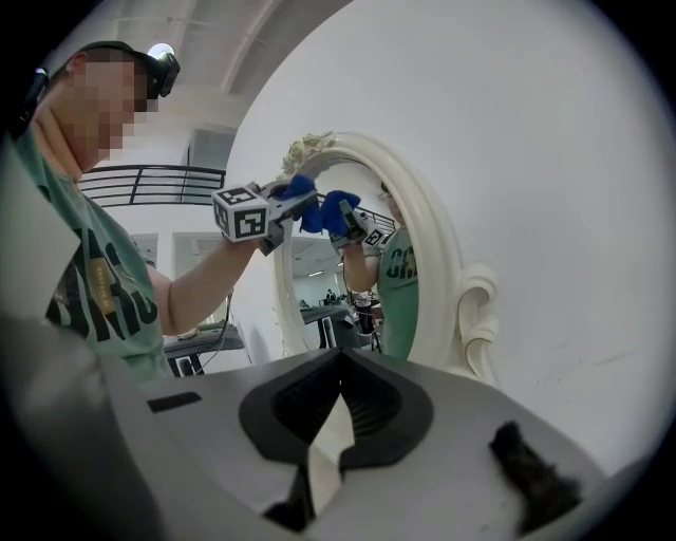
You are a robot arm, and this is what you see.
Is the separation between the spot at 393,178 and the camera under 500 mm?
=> yes
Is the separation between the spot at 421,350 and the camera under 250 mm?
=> yes
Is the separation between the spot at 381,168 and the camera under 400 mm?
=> yes
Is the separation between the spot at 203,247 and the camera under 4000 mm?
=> yes
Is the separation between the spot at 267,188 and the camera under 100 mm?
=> no
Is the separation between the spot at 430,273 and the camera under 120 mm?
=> no
